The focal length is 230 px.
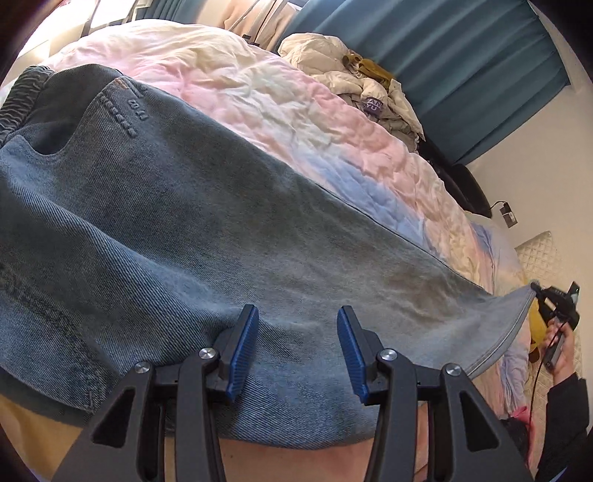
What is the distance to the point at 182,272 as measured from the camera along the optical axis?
126 millimetres

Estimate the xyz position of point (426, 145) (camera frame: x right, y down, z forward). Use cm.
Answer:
(100.4, -82.3, 138.7)

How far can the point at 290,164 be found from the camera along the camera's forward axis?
0.907ft

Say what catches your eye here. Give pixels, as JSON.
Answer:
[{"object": "elastic waistband", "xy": [22, 96]}, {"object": "quilted cream headboard", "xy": [541, 256]}]

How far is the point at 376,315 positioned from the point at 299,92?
0.426 meters

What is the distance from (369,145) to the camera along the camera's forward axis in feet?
1.500

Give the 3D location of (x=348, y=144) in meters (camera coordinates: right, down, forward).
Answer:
(0.106, -0.215, 0.406)

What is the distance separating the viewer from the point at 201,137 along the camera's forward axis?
0.145m

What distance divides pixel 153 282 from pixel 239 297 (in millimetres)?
64

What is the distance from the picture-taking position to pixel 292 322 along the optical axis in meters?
0.156

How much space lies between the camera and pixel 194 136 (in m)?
0.142

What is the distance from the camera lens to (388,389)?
0.062 metres

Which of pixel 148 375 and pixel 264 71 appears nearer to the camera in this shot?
pixel 148 375

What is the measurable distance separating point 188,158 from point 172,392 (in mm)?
146

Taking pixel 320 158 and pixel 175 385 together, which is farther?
pixel 320 158

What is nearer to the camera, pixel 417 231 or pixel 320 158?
pixel 320 158

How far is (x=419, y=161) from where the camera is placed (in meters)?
0.593

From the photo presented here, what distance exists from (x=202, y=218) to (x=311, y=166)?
20.1cm
